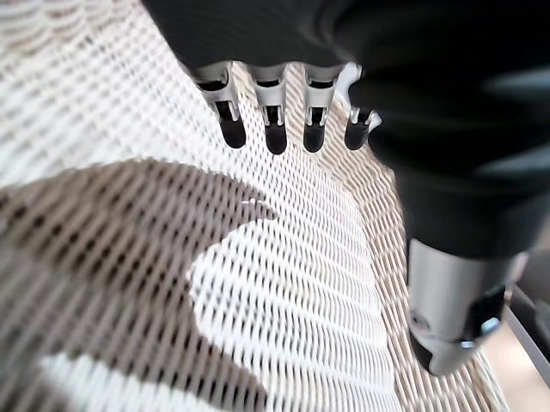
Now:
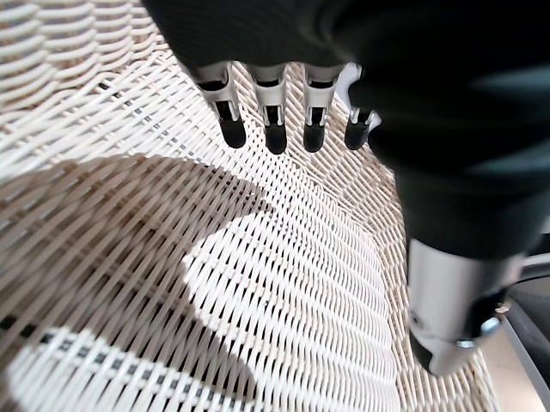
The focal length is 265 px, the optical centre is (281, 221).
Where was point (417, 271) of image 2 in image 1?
on the gripper
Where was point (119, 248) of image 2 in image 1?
[122, 175]
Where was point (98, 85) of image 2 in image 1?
[84, 39]
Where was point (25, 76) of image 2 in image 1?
[24, 22]
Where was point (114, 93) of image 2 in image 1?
[99, 47]
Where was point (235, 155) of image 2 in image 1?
hidden
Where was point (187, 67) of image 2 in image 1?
on the gripper
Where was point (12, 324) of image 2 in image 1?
[39, 222]
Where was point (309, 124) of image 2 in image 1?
on the gripper
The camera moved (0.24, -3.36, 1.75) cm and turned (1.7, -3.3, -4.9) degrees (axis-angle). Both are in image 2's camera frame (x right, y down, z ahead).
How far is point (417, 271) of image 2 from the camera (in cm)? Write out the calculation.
In image 1: it moves with the camera, so can't triangulate
Depth by eye ≈ 7.0 cm
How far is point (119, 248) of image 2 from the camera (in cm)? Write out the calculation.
In image 1: (122, 175)
Lens distortion: small
Corrected for the turn = (122, 175) rotated by (-1.7, 3.3, 4.9) degrees = (147, 172)
Shift in y = 172 - 248 = -76 px
Pixels from centre = 172 - 221 = -49 px
Depth = (focal length × move down - pixels from centre × move ahead) / shift = (265 × (-3.36) - (-49) × 1.75) / (-76) = (-890.4 - (-85.75)) / (-76) = -804.65 / (-76) = 10.6 cm
